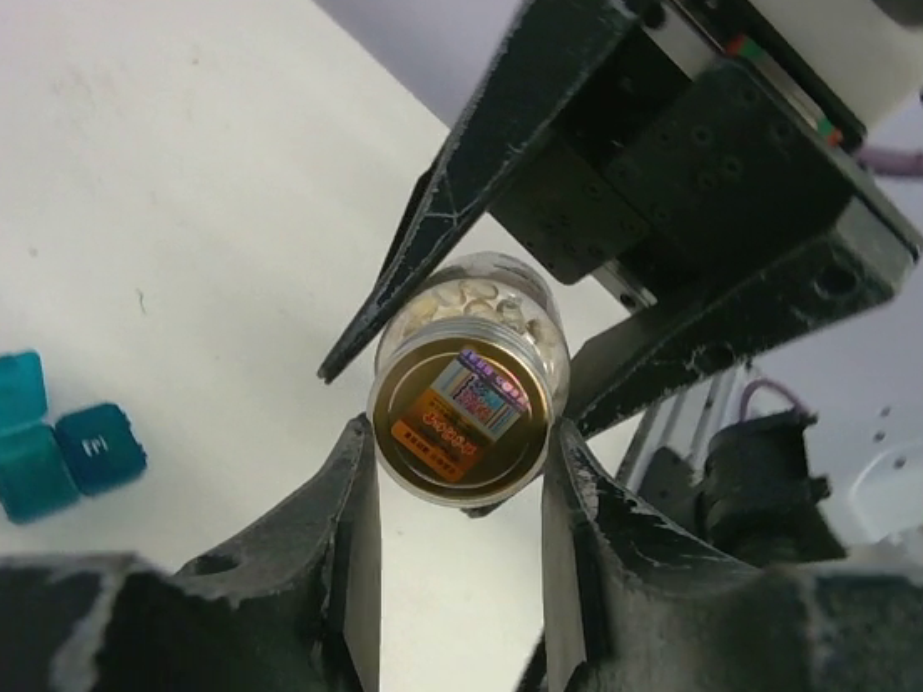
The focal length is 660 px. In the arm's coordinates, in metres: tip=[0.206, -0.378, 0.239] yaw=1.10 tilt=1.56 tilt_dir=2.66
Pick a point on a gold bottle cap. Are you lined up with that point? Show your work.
Gold bottle cap: pixel (460, 412)
Spot straight below the gripper: (466, 432)
Gap right in the image ≈ -0.009 m
Gap up in the image ≈ -0.005 m, ignoring height (the point only appears above the landing spot because of the viewpoint)
Image right, in the arm's axes = (cos(yaw), sin(yaw)) = (cos(1.10), sin(1.10)) = (0.454, 0.891)
Image up, in the arm's axes = (-sin(yaw), cos(yaw)) = (-0.891, 0.454)
Move = gap right * image right + gap up * image up = -0.009 * (0.454, 0.891) + (-0.005) * (-0.891, 0.454) = (0.000, -0.010) m
Goal = tip + move = (0.206, -0.378) + (0.000, -0.010) = (0.206, -0.388) m
Length of the move = sqrt(0.000^2 + (-0.010)^2) = 0.010 m
Lined up (within 0.02 m)? 0.010 < 0.02, so yes
